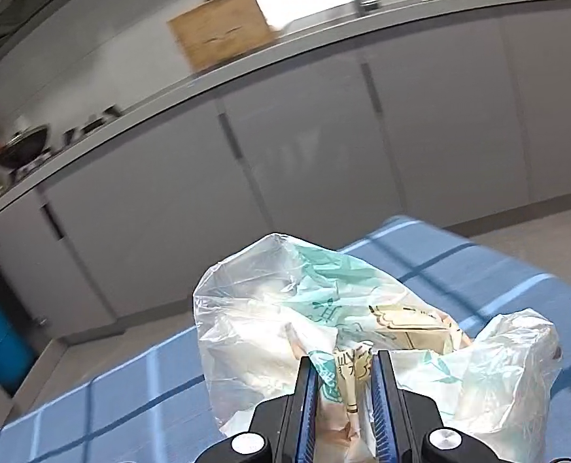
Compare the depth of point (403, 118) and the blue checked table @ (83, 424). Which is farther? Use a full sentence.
Of point (403, 118) and the blue checked table @ (83, 424), the camera is farther from point (403, 118).
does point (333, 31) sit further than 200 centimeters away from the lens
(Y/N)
N
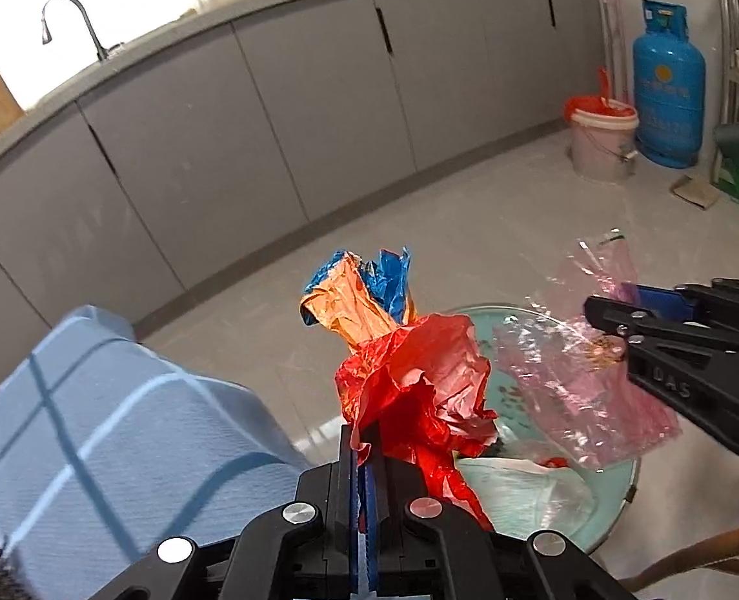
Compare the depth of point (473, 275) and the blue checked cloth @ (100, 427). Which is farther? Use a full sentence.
Of point (473, 275) and the blue checked cloth @ (100, 427), the camera is farther from point (473, 275).
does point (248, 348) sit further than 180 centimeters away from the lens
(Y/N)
N
